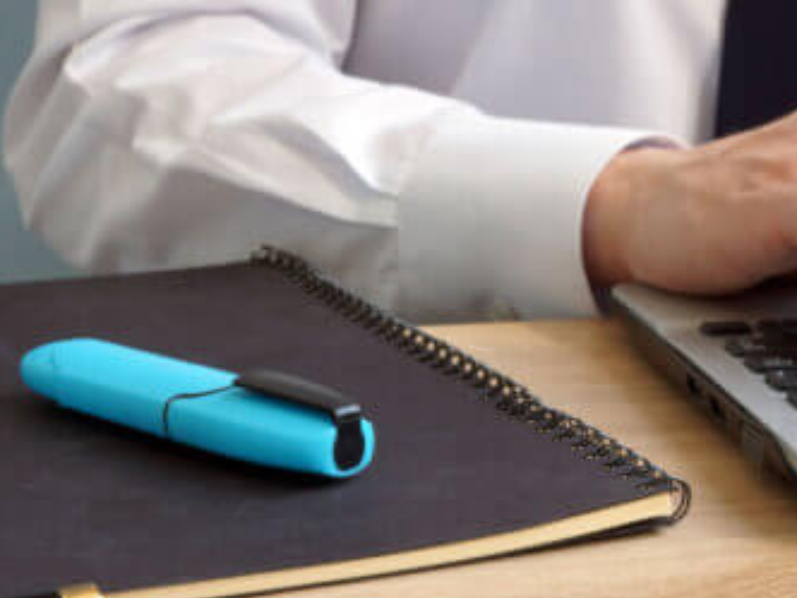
[request] As seen in the photo, which lies farther from the camera: pixel (320, 171) or the blue highlighter?
[reply] pixel (320, 171)
[request] Find the distance between pixel (548, 563) and the camera. Use inches.
[reply] 26
[request] Distance of pixel (430, 548) from the lens, in inches?
[reply] 25
[request] Compute the depth of pixel (582, 546) in camera coordinates. Use inches.
[reply] 26
[request] How far does pixel (582, 546) sit from the blue highlighter at (207, 407), in inches?
[reply] 5
